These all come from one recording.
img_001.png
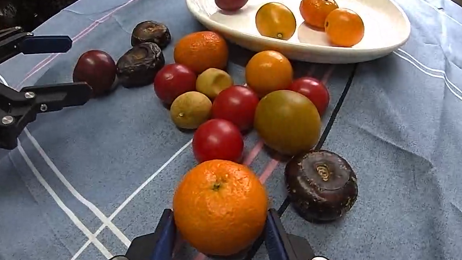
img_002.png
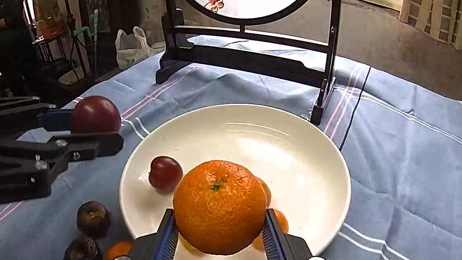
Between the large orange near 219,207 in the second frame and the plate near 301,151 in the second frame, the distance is 9 inches.
